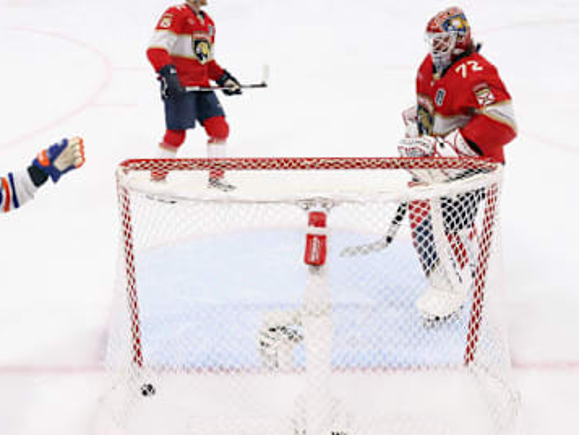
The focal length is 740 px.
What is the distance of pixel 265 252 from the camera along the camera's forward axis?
3.64 m

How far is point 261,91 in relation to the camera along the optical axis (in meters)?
6.68

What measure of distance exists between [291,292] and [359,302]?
0.98ft

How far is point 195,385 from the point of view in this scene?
265cm

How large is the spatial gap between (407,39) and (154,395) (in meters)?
6.86

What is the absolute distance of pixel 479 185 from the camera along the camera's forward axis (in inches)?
94.5

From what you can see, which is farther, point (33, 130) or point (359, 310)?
point (33, 130)

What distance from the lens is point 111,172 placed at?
4770 millimetres

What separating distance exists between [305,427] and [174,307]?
1018mm

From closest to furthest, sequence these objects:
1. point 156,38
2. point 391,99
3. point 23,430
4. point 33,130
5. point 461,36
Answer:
point 23,430 < point 461,36 < point 156,38 < point 33,130 < point 391,99

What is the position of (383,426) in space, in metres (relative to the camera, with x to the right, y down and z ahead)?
(0.30, 0.67, 2.43)

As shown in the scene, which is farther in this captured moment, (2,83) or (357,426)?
(2,83)

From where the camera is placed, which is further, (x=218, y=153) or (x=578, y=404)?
(x=218, y=153)

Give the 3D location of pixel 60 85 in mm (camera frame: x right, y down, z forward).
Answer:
(-2102, -1224, 6627)

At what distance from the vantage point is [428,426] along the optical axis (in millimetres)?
2447

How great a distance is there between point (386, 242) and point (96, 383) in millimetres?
1535

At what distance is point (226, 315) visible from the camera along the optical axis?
10.2ft

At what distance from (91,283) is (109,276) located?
0.10m

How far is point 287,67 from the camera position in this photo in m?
7.48

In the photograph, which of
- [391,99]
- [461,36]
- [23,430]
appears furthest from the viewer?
[391,99]

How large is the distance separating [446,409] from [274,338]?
0.67m

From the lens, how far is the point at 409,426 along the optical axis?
2.45 m

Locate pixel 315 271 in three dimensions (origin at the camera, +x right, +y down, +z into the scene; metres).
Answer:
(0.07, 0.16, 2.25)
